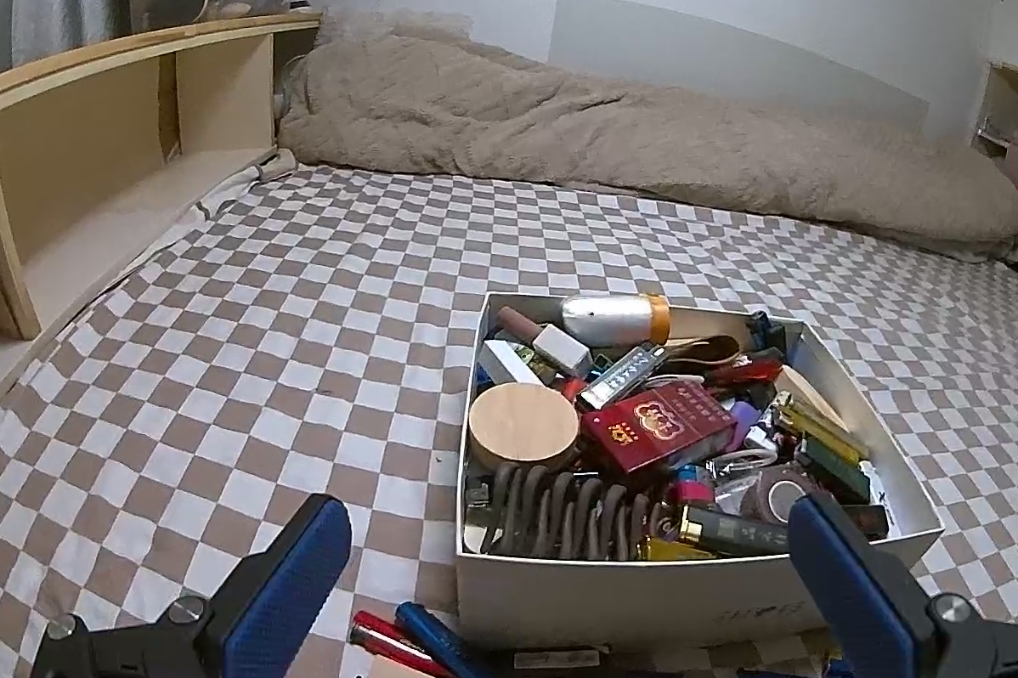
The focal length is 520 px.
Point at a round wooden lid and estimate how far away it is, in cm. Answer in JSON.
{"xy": [524, 426], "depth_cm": 30.4}
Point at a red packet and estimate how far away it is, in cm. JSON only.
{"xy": [660, 426], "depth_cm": 31.5}
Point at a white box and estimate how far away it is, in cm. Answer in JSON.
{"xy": [707, 595], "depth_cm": 25.1}
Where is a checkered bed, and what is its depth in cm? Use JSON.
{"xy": [248, 361], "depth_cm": 44.3}
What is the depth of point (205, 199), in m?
0.652
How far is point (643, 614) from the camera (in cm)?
25.8
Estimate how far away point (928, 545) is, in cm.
26.3
